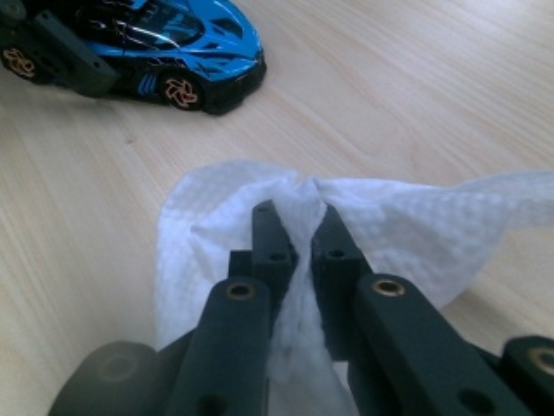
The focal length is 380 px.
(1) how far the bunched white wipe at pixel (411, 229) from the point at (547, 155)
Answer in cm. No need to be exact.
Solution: about 12 centimetres
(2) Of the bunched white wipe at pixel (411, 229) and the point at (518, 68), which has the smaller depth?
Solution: the bunched white wipe at pixel (411, 229)
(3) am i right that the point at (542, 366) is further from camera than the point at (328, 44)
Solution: no
